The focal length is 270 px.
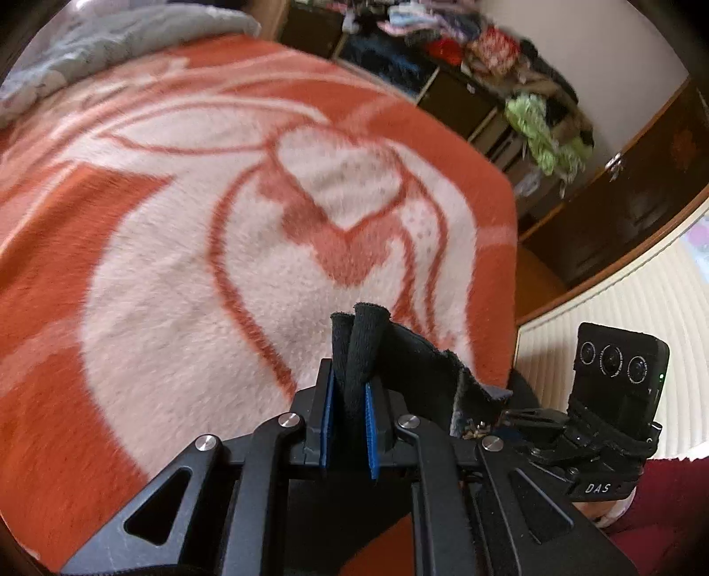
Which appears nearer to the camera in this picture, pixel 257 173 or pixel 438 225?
pixel 257 173

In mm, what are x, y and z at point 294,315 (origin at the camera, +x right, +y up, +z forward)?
(-46, -15, 233)

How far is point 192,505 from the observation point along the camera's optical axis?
0.041m

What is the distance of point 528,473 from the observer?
0.049 m

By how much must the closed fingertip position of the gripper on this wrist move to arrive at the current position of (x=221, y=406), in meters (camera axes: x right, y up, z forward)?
(-0.096, -0.048, 0.050)

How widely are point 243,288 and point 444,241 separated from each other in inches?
10.27

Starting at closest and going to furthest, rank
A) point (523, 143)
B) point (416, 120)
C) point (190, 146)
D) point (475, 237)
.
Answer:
1. point (190, 146)
2. point (475, 237)
3. point (416, 120)
4. point (523, 143)

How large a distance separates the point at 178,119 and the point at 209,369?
14.78 inches

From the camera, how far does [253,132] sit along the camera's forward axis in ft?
1.068

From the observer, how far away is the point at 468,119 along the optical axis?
128.4cm

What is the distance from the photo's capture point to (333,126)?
39.1 centimetres

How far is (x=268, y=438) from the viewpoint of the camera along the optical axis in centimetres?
6.8

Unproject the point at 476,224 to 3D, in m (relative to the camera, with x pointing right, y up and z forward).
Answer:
(0.212, 0.122, 0.404)

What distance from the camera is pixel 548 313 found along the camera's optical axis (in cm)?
114.0

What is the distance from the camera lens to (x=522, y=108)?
1035mm

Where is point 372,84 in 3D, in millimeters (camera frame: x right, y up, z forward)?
(63, 539, 534)

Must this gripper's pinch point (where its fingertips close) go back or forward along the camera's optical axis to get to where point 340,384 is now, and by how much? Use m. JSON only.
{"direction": "back", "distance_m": 0.021}

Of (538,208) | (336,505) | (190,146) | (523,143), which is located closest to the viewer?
(336,505)

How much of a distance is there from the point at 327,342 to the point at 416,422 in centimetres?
16.0

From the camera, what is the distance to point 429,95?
125.6 cm

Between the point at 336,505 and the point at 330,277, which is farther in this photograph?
the point at 330,277

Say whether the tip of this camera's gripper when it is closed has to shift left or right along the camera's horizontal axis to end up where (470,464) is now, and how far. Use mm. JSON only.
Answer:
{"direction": "right", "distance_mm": 35}

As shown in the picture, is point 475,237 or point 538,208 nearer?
point 475,237

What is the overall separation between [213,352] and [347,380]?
0.139m

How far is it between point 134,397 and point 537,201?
2.184 m

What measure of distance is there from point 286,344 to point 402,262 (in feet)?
0.517

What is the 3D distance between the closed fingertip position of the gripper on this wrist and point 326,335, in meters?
0.106
